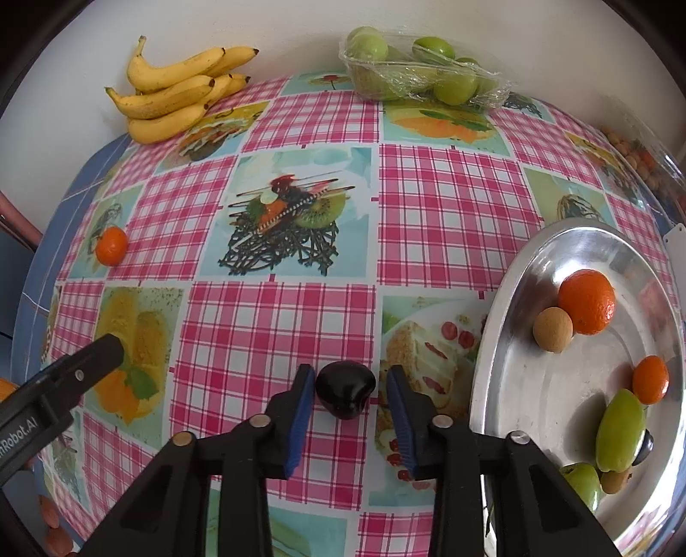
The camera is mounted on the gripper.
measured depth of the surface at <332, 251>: 15.6 cm
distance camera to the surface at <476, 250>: 14.9 cm
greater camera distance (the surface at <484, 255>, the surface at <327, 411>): the surface at <484, 255>
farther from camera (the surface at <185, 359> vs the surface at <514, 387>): the surface at <185, 359>
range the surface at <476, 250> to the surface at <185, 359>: 19.5 cm
